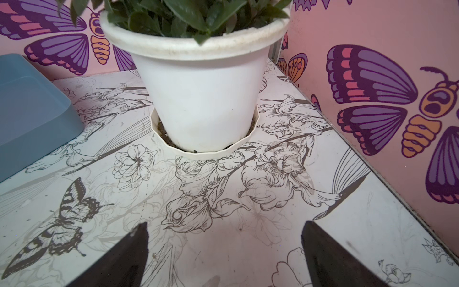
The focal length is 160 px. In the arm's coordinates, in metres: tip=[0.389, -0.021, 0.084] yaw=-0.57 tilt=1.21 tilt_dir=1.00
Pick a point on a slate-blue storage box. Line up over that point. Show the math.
Slate-blue storage box: at (42, 124)
Where the gripper would land: (225, 258)
Offset right in the picture ≈ -0.230 m
Offset up in the picture ≈ 0.118 m
Picture right, in the arm's axes = (cos(yaw), sin(yaw)) = (cos(-0.57), sin(-0.57)) = (0.842, -0.540)
Picture up, in the arm's axes = (-sin(yaw), cos(yaw)) = (0.540, 0.842)
Move = offset right × picture right + offset up × picture up = -0.230 × (0.842, -0.540) + 0.118 × (0.540, 0.842) = (-0.130, 0.224) m
Goal = tip + move = (0.389, -0.021) + (-0.130, 0.224) = (0.259, 0.203) m
Distance to move = √((-0.130)² + 0.224²) = 0.259 m
Already lined up (within 0.02 m)? 0.259 ≥ 0.02, so no
